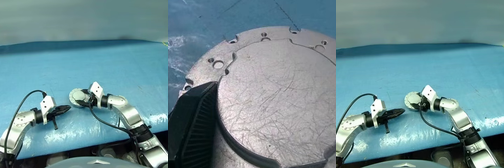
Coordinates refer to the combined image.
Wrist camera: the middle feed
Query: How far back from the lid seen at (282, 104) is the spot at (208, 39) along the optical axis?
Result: 9.3 cm.
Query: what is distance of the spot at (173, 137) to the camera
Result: 6.7 cm.
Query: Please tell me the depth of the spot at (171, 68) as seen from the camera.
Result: 17.3 cm.
